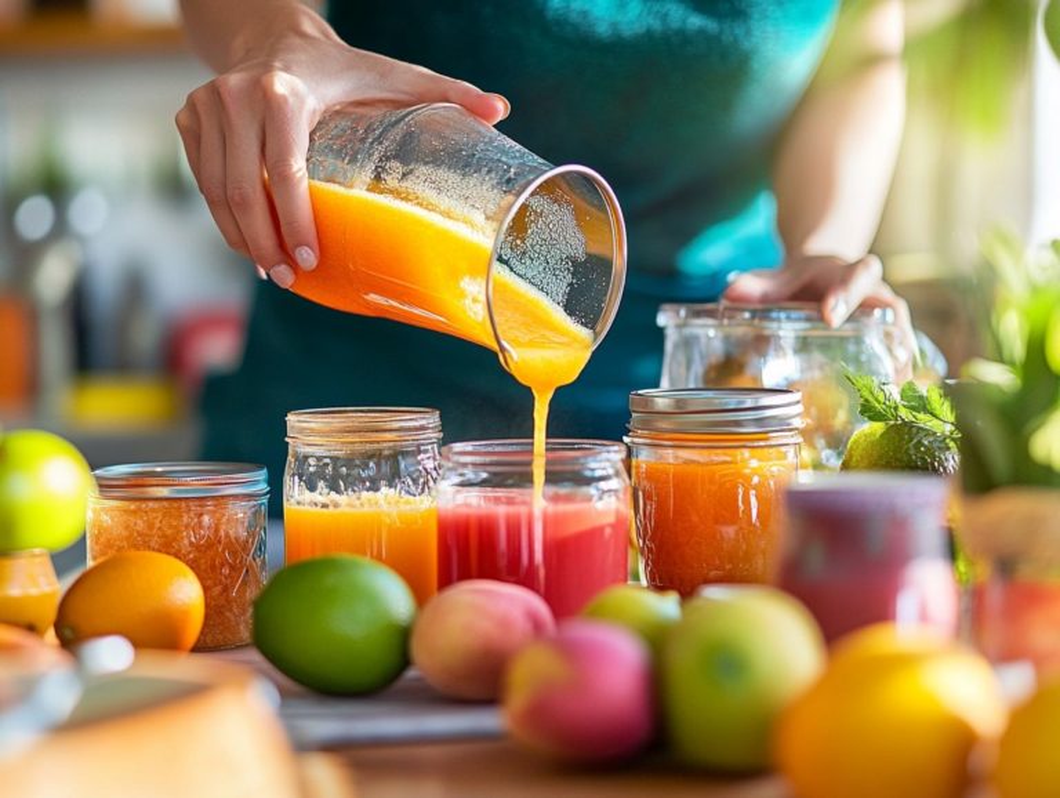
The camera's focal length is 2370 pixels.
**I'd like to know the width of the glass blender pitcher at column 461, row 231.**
3.8 inches.

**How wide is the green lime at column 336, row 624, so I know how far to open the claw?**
2.5 inches.

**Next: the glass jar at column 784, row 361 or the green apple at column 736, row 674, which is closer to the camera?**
The green apple.

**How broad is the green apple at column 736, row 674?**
2.7 inches.

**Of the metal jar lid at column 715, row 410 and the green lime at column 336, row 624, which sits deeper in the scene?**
The metal jar lid.

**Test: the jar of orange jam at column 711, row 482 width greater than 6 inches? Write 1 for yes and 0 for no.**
0

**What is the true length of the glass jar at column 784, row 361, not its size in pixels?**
5.1 inches.

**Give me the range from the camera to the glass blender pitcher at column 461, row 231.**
42.3 inches.

